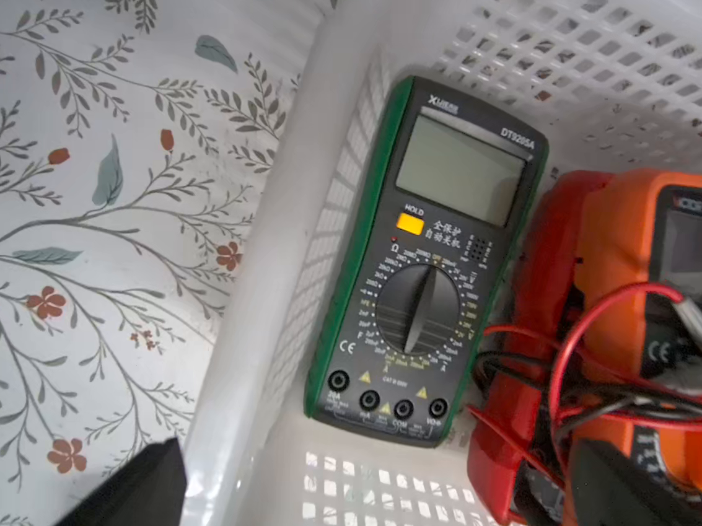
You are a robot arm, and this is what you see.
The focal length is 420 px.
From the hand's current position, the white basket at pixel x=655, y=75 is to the right.
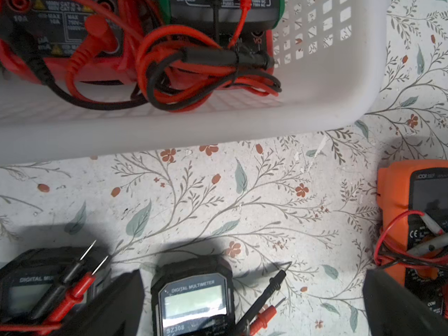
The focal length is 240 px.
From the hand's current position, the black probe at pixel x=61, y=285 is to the left.
